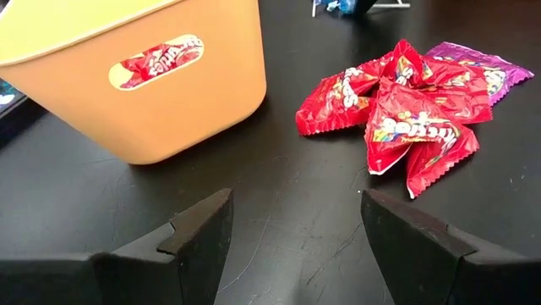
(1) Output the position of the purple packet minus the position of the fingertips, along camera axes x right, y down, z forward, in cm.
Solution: (17.4, -8.3, 10.5)
